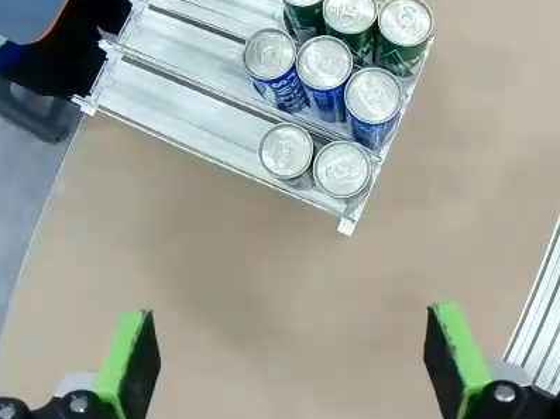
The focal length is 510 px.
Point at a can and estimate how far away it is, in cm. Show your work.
Pixel: (373, 96)
Edge pixels: (346, 101), (398, 114)
Apparent size = √((398 − 346)² + (114 − 101)²) = 54 px
Physical size ≈ 4.7 cm
Distance = focal length × physical size ÷ apparent size = 510 × 4.7 ÷ 54 = 44.4 cm
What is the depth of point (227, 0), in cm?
62.4
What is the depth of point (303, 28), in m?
0.51
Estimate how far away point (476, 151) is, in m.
0.56
